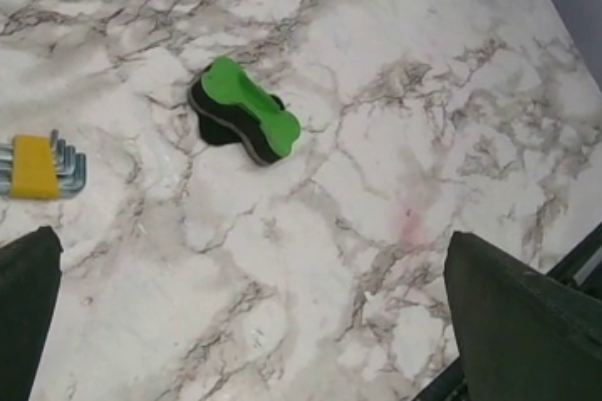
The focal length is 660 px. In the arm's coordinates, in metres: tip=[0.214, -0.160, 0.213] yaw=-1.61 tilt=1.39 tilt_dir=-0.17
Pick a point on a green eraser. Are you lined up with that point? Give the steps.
Green eraser: pixel (225, 94)
Spot straight below the gripper: (9, 373)
Offset right in the image ≈ 0.092 m
Offset up in the image ≈ 0.171 m
Image right, in the arm's axes = (cos(yaw), sin(yaw)) = (cos(-1.61), sin(-1.61)) = (-0.039, -0.999)
Image up, in the arm's axes = (-sin(yaw), cos(yaw)) = (0.999, -0.039)
Move = offset right × image right + offset up × image up = 0.092 × (-0.039, -0.999) + 0.171 × (0.999, -0.039) = (0.167, -0.099) m
Target = tip + move = (0.214, -0.160) + (0.167, -0.099) = (0.381, -0.259) m
Length of the move = √(0.167² + (-0.099)²) = 0.194 m
Lined up (within 0.02 m)? 0.194 ≥ 0.02, so no
